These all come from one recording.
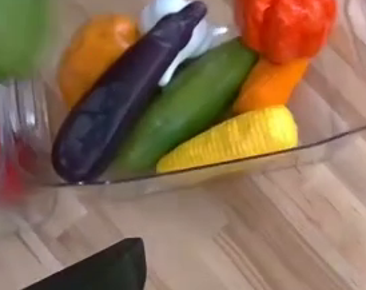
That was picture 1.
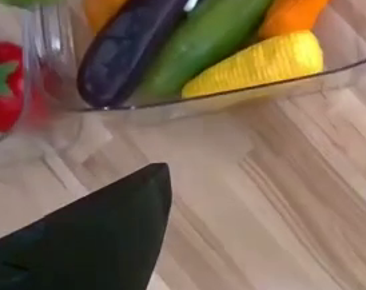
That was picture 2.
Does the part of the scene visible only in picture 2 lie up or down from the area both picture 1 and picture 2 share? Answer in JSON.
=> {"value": "down"}
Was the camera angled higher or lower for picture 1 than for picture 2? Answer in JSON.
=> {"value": "higher"}
